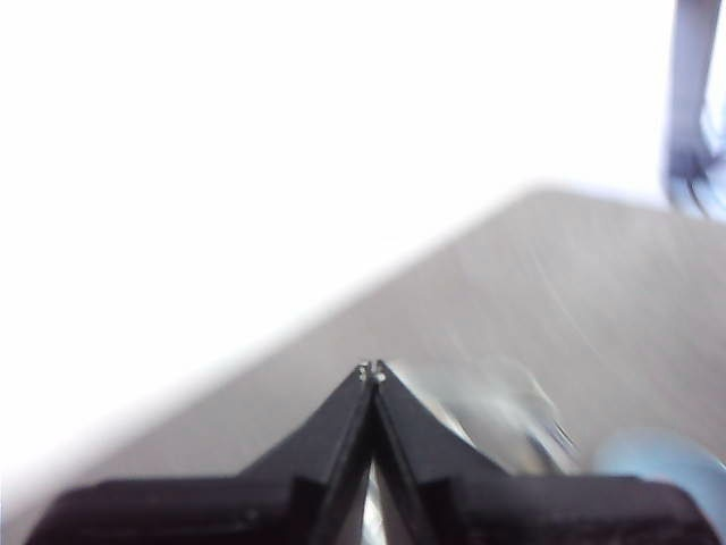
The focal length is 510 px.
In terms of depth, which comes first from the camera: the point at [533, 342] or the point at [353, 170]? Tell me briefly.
The point at [533, 342] is in front.

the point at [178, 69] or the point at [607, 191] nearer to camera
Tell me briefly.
The nearer one is the point at [178, 69].

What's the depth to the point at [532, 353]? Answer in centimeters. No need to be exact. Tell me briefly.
I'd say 71 centimetres.

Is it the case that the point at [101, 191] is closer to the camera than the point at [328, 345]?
Yes

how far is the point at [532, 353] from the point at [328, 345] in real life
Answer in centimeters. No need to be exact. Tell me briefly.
My estimate is 30 centimetres.

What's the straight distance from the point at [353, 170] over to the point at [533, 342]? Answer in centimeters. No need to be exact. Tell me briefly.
The distance is about 43 centimetres.

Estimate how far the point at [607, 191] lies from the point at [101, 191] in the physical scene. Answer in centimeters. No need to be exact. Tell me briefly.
They're about 90 centimetres apart.

